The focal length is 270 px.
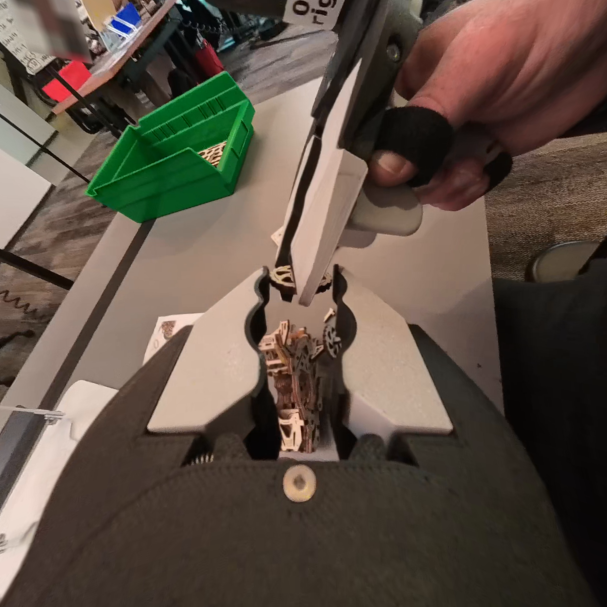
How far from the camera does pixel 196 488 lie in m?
0.049

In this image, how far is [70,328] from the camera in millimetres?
505

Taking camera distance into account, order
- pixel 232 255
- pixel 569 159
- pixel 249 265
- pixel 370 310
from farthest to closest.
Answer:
pixel 569 159
pixel 232 255
pixel 249 265
pixel 370 310

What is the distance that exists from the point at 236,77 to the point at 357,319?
3620 mm

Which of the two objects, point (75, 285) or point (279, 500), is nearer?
point (279, 500)

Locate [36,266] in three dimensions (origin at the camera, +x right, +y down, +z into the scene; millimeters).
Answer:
(-1582, -221, 1582)

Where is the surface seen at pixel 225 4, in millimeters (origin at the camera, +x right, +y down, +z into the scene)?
(-40, -155, 135)

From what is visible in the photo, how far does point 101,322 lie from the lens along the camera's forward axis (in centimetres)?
46.6

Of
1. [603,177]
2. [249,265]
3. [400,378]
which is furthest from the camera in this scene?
[603,177]

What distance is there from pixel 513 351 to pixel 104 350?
1.724 ft

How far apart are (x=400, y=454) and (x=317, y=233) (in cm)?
8.1

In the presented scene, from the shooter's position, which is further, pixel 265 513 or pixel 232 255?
pixel 232 255

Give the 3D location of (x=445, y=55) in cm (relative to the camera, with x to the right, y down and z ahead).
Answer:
(6.1, -10.7, 11.3)

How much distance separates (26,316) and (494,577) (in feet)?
10.776

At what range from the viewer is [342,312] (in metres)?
0.102

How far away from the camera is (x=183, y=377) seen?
2.93 inches

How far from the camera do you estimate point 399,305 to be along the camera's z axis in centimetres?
25.7

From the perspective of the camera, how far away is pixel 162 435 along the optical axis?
0.202 ft

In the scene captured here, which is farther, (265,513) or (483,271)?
(483,271)

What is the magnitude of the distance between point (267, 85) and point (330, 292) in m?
2.798

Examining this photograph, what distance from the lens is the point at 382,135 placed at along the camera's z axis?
0.109 m

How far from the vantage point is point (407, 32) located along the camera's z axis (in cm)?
9.4

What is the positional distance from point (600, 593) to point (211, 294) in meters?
0.404
